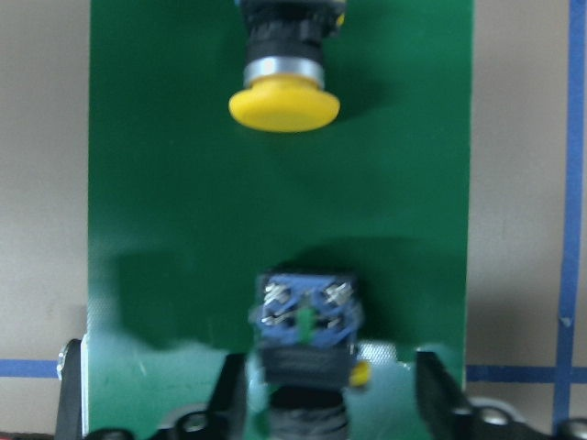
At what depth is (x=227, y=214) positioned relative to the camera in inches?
6.50

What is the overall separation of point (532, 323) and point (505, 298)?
21mm

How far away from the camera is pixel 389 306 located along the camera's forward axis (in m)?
0.167

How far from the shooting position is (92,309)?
0.544 ft

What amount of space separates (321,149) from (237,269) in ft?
0.186

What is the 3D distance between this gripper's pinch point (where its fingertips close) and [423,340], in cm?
4.0

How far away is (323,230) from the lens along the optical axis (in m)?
0.166

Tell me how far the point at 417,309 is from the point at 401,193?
0.150 feet

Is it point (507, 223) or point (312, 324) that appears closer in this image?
point (312, 324)

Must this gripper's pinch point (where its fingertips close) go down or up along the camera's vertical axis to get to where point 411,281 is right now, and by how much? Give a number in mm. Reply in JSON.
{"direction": "up", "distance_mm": 34}

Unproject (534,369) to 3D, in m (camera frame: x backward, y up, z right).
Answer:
(-0.245, -0.086, 0.137)

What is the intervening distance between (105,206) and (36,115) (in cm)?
11.1

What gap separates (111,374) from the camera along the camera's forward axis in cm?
16.7

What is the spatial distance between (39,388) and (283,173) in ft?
0.636

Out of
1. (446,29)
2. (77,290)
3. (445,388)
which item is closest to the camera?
(445,388)

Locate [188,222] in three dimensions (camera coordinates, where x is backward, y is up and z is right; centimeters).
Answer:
(-16.5, 0.0, -4.2)

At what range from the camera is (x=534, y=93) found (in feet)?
0.783

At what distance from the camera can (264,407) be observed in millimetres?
168

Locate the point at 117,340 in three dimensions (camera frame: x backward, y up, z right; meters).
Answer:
(-0.166, -0.047, -0.070)

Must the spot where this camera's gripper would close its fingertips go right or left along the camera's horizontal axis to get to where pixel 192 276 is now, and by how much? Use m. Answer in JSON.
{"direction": "left", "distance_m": 0.053}

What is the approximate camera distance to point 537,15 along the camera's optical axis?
9.32 inches

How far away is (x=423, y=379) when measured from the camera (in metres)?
0.153

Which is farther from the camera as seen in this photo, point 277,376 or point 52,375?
point 52,375

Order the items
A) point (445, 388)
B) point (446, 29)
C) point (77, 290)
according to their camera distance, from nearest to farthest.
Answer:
1. point (445, 388)
2. point (446, 29)
3. point (77, 290)

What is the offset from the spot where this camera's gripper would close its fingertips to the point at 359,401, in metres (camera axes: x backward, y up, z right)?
(-0.007, -0.013, 0.012)

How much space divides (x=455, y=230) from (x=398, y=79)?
0.063m

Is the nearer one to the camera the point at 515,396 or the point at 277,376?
the point at 277,376
